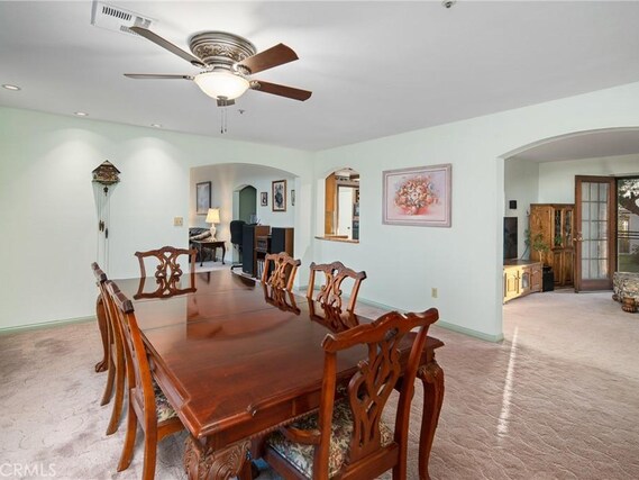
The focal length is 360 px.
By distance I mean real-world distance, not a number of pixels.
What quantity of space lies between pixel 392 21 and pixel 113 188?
3.84 m

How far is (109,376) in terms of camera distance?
248 cm

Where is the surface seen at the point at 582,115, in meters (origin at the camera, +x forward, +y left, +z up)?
(3.08, -2.27, 1.08)

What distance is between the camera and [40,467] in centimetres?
188

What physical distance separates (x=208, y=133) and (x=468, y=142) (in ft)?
10.8

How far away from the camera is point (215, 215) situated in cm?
952

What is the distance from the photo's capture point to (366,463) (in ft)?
4.50

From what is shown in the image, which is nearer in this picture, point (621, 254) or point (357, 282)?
point (357, 282)

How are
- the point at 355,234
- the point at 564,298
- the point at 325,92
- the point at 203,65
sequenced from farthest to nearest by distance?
the point at 355,234
the point at 564,298
the point at 325,92
the point at 203,65

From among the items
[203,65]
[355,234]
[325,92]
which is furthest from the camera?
[355,234]

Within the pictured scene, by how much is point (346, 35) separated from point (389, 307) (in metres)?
3.65

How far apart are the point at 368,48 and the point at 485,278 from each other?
2.67 metres

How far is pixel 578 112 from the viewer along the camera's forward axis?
3.10m

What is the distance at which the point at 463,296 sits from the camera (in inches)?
160

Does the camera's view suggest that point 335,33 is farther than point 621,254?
No

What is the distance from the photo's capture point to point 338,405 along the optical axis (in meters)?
1.59

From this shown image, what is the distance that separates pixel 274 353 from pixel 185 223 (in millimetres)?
3837

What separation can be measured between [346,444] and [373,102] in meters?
2.99

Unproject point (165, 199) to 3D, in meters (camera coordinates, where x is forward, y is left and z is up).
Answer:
(4.78, 2.03, 0.53)

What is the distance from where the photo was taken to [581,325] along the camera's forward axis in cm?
441

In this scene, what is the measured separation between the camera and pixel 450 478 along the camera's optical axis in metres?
1.83

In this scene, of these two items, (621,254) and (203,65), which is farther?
(621,254)

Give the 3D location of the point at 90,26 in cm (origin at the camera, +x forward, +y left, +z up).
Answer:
(212, 134, 125)
